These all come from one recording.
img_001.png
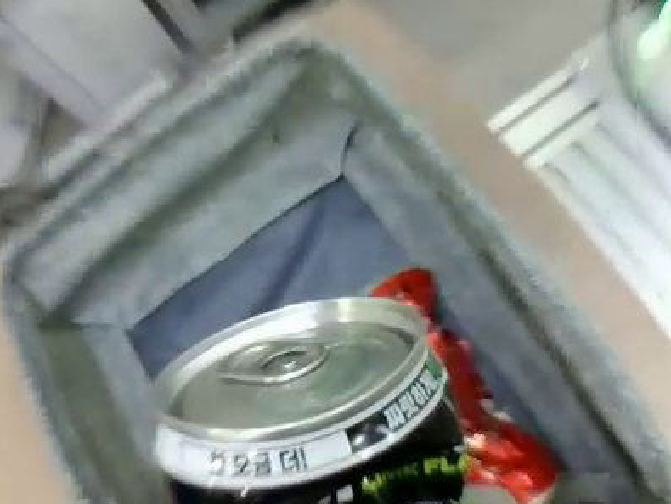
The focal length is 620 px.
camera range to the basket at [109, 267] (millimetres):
335
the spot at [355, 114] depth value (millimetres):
344
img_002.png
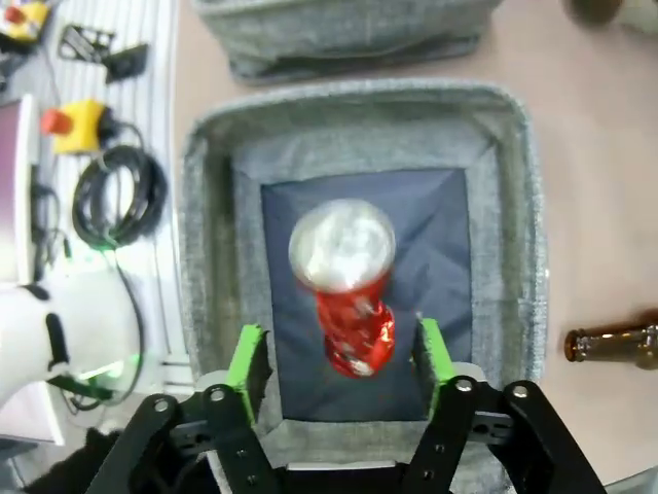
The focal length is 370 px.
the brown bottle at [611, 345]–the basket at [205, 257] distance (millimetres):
312
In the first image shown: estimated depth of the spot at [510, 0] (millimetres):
1277
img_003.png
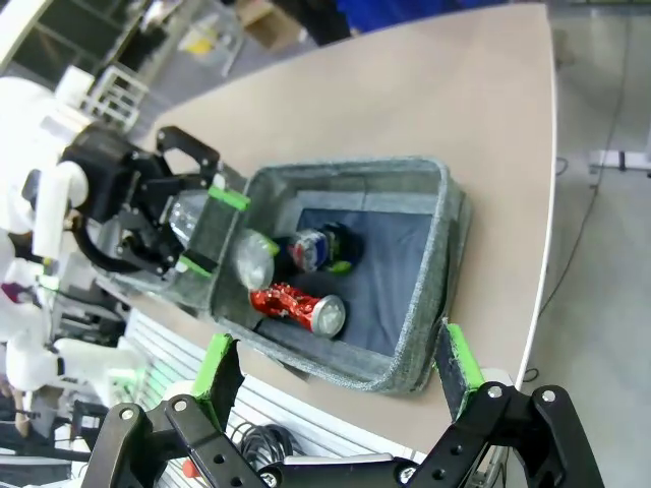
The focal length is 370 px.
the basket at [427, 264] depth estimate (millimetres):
297
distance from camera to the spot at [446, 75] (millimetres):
451
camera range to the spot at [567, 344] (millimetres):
928
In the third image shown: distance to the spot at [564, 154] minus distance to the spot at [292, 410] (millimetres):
490
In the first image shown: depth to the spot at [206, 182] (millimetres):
336
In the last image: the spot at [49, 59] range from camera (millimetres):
3896
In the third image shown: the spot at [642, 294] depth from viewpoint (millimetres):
815
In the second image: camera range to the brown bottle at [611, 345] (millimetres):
228
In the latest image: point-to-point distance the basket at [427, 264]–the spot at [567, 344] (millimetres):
939
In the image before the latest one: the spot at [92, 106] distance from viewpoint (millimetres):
430
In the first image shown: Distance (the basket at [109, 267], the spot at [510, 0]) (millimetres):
1222
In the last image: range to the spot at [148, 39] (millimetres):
4749
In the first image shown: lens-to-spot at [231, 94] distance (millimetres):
311
